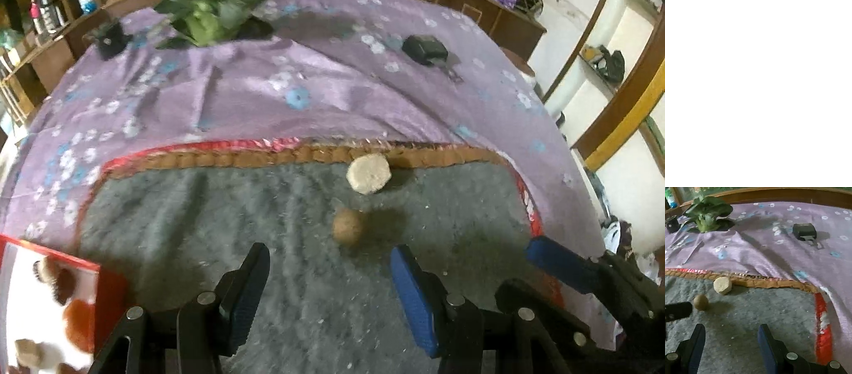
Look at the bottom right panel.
How far apart are the spot at <808, 347> and the spot at <765, 369> in real space, point to point?
(1) 1.1in
(2) 8.1in
(3) 2.1in
(4) 4.1in

(3) 2.1in

Tell me the distance from the viewpoint to the spot at <721, 228>.
(1) 16.1in
(2) 9.7in

(1) 16.1in

Is it more than 5in from the camera to the spot at <796, 290>?
(1) No
(2) Yes

(2) Yes

Camera-to-spot at <828, 195> range?
(1) 74.8in
(2) 53.2in
(3) 37.8in

(3) 37.8in

which one closer to camera, the spot at <798, 209> or the spot at <808, 347>?
(1) the spot at <808, 347>
(2) the spot at <798, 209>

(1) the spot at <808, 347>

Looking at this photo, what's the depth of the spot at <765, 369>?
(1) 5.3in
(2) 2.8in

(1) 5.3in

From this vantage point, how far off is the spot at <759, 373>?
(1) 5.2in
(2) 1.2in
(3) 2.5in
(4) 11.0in

(1) 5.2in

